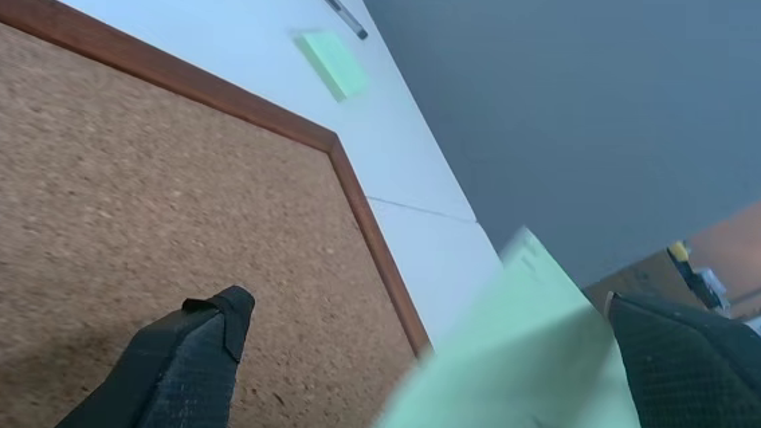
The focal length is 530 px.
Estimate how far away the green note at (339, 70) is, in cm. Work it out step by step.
Actual span: about 5.4 cm
Edges: (312, 32), (356, 93)
Span in pixels = sqrt((356 - 312)^2 + (93 - 32)^2) = 75 px
Depth = focal length * actual span / span in pixels = 530 * 5.4 / 75 = 38.2 cm
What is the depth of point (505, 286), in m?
0.108
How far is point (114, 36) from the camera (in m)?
0.177
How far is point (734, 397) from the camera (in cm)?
6.5
